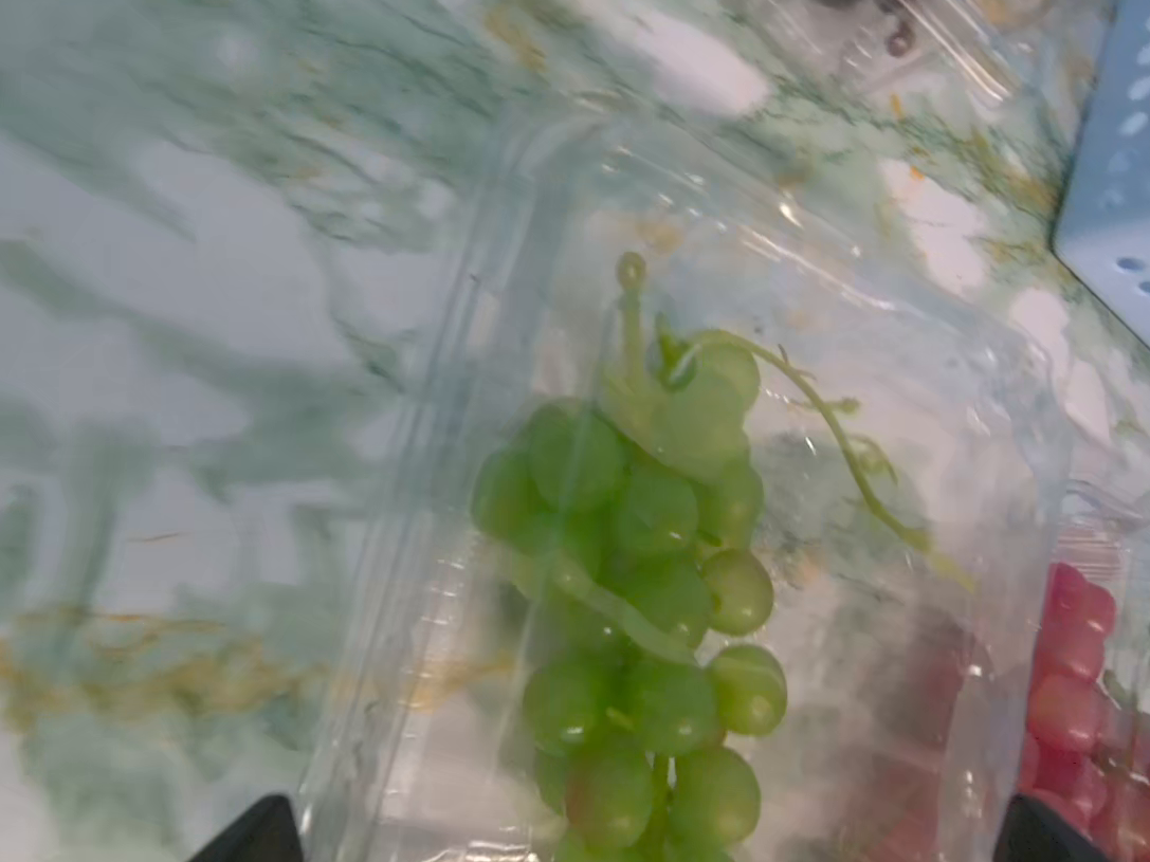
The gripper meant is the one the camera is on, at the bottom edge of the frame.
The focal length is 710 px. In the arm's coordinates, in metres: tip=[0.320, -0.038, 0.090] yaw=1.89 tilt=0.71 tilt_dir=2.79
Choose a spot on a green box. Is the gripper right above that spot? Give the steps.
Green box: pixel (422, 607)
Where the gripper would land: (470, 685)
Offset right in the picture ≈ -0.011 m
Offset up in the picture ≈ 0.018 m
Picture right, in the arm's axes = (cos(yaw), sin(yaw)) = (cos(1.89), sin(1.89)) = (-0.314, 0.949)
Picture up, in the arm's axes = (-sin(yaw), cos(yaw)) = (-0.949, -0.314)
Move = offset right × picture right + offset up × picture up = -0.011 × (-0.314, 0.949) + 0.018 × (-0.949, -0.314) = (-0.014, -0.016) m
New position = tip + move = (0.320, -0.038) + (-0.014, -0.016) = (0.306, -0.054) m
Length of the move = √((-0.014)² + (-0.016)²) = 0.021 m
Lined up (within 0.02 m)? 0.021 ≥ 0.02, so no
